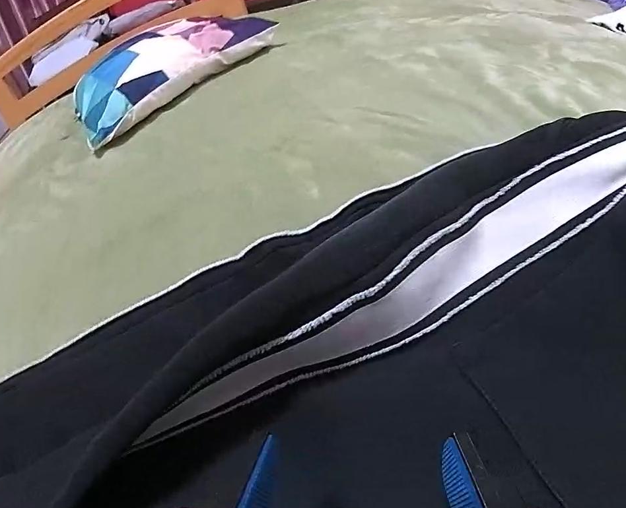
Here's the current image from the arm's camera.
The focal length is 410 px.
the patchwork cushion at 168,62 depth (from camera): 0.564 meters.
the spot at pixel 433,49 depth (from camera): 0.535 meters.
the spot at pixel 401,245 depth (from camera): 0.196 meters.
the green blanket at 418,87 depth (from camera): 0.442 meters.
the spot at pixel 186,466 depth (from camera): 0.180 meters.
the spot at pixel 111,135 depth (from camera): 0.531 meters.
